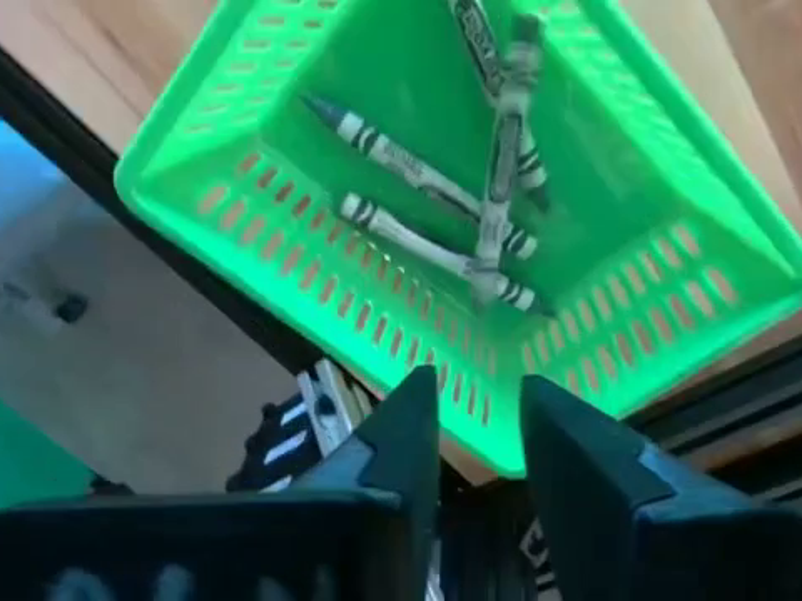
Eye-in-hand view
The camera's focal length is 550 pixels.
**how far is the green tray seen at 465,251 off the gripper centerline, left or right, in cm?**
left by 0.2

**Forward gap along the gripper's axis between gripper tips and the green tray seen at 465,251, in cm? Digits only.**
9.6

